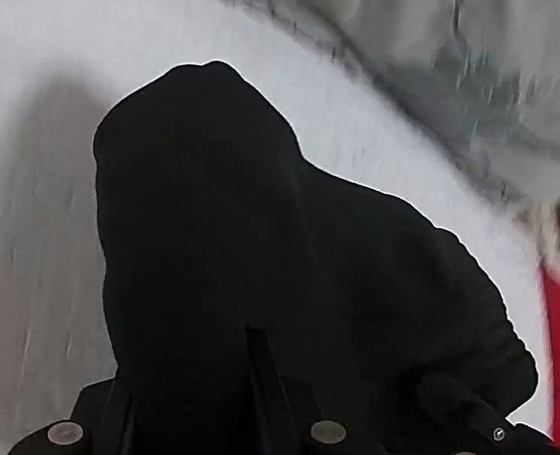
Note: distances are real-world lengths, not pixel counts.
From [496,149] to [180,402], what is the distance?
51.1 centimetres

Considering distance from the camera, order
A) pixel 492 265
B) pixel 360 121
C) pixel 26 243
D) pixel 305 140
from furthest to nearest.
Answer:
pixel 492 265 → pixel 360 121 → pixel 305 140 → pixel 26 243

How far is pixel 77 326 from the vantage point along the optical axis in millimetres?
169

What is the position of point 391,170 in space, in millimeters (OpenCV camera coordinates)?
(101, -51, 404)

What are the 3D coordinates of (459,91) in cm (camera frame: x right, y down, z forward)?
(18.7, -13.4, 43.2)

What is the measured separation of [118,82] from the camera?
0.228m

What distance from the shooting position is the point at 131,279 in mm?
109

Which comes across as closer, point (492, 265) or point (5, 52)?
point (5, 52)

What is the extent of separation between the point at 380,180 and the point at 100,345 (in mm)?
276

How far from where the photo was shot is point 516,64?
1.278 feet

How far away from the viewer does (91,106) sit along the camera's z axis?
21.1cm

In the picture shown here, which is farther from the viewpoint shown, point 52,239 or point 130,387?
point 52,239

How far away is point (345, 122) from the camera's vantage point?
1.244ft

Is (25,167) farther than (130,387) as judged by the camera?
Yes

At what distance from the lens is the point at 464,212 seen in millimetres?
510

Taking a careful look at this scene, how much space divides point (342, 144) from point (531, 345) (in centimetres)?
42.5

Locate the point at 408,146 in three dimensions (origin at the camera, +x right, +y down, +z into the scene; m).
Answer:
(0.134, -0.082, 0.459)

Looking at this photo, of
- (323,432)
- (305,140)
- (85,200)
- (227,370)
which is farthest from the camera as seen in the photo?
(305,140)

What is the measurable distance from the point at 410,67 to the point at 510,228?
13.69 inches

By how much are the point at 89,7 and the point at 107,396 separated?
0.761 feet

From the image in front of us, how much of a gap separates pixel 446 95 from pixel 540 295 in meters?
0.409

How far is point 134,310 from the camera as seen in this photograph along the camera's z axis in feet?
0.347

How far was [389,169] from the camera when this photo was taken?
0.403m
